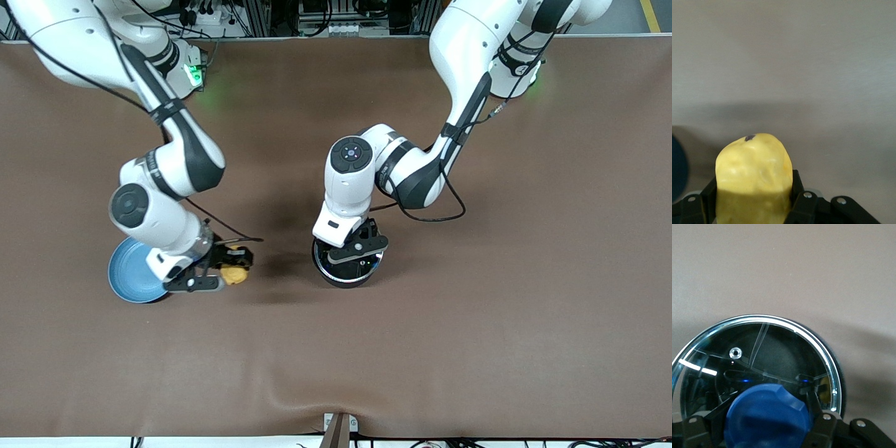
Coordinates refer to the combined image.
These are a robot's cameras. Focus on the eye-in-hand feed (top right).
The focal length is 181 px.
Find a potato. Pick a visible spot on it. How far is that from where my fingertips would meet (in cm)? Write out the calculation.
Where the fingertips would meet: at (757, 178), depth ≈ 16.4 cm
Potato: at (753, 179), depth ≈ 11.6 cm
Ahead = object depth - fingertip depth = 11.6 - 16.4 = -4.8 cm
Right of the fingertips ≈ 0.0 cm
Down from the fingertips ≈ -1.7 cm
Distance = sqrt(ahead^2 + right^2 + down^2) = sqrt((-4.8)^2 + 0.0^2 + (-1.7)^2) = 5.1 cm
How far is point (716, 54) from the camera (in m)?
0.301
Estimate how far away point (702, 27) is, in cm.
30.3
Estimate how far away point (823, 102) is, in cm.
26.9
